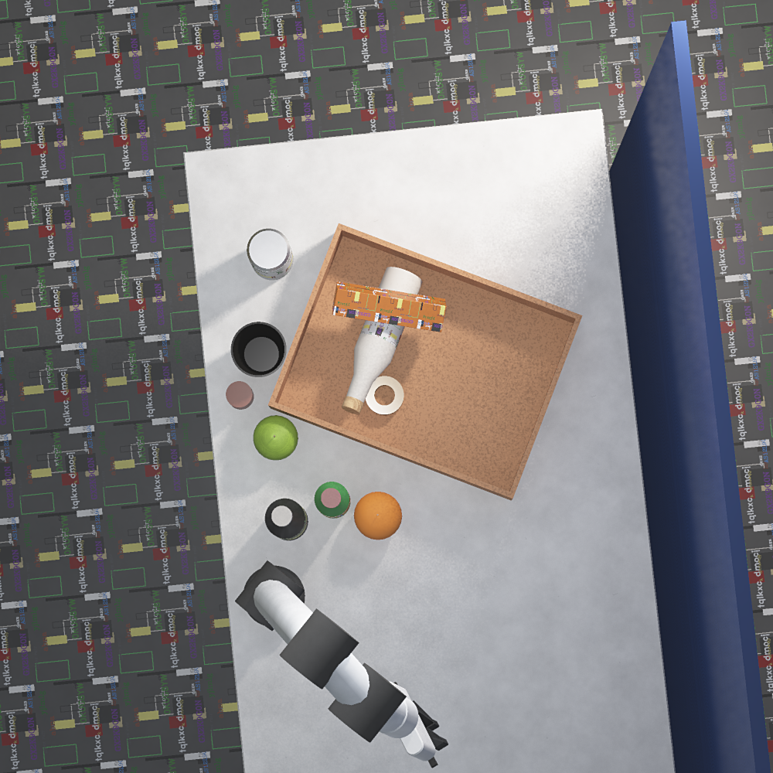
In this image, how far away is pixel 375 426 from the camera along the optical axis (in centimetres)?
447.7

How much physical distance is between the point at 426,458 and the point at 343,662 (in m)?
0.744

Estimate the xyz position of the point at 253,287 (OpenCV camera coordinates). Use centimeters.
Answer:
(-20.8, -15.4, 450.0)

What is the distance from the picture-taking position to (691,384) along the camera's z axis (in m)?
4.172

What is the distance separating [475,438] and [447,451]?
0.046 metres

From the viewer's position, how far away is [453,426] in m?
4.475

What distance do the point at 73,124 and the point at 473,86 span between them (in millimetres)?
753

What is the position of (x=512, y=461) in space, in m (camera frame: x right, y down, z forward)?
(0.194, 0.116, 4.470)

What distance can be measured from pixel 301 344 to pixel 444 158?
0.367 m

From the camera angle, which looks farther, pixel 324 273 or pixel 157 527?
pixel 157 527

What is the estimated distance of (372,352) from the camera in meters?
4.402

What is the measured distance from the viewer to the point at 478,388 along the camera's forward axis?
448.0 centimetres

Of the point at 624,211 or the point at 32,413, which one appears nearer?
the point at 624,211

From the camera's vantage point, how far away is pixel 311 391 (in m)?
4.482

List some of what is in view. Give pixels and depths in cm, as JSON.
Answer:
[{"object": "cup", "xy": [258, 349], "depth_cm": 448.8}]

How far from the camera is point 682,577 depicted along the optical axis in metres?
4.621

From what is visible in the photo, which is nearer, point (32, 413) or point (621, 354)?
point (621, 354)

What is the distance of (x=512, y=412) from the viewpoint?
4.476 meters
